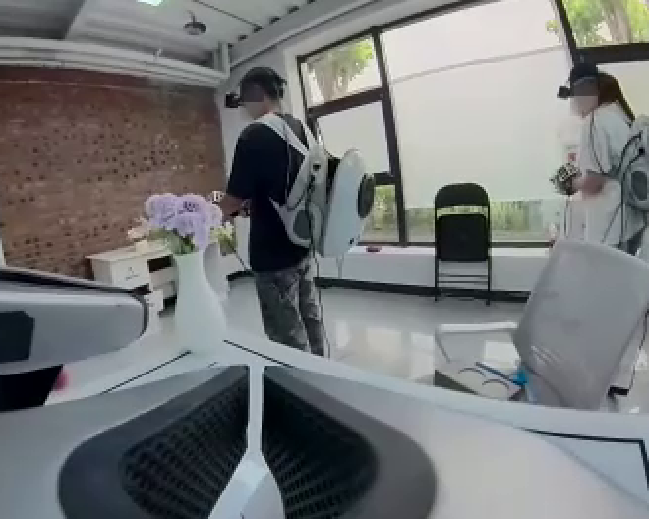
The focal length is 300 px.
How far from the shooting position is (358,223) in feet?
3.890

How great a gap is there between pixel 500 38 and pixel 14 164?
4.298m

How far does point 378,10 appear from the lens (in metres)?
2.224

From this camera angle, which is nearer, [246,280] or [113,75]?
[113,75]

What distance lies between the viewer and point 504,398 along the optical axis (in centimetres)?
79.2

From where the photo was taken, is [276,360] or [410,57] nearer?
[276,360]

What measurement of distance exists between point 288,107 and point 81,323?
10.939 feet

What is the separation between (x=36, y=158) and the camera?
1.662m

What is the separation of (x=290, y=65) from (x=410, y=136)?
1504 mm

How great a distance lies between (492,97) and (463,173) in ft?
2.376

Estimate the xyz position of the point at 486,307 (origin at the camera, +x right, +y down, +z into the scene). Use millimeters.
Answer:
(1341, 406, 2431)

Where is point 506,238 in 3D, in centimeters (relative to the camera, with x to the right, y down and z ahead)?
(165.2, -15.6, 261.9)

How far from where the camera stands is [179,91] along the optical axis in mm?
2841

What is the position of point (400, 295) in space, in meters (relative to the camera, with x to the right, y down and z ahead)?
(0.717, 0.345, 2.875)

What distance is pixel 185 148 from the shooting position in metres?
3.001

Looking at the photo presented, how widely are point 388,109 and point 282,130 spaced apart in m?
2.084

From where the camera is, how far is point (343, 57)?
2.803 metres

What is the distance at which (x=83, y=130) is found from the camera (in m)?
1.986

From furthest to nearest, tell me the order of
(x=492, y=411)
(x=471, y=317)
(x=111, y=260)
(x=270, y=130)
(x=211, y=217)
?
(x=471, y=317), (x=111, y=260), (x=270, y=130), (x=211, y=217), (x=492, y=411)

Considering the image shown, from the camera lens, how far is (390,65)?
8.651 feet

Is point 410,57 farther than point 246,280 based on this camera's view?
No

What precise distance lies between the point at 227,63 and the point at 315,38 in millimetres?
1094

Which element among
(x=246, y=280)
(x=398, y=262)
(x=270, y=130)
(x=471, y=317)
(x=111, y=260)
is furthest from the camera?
(x=246, y=280)
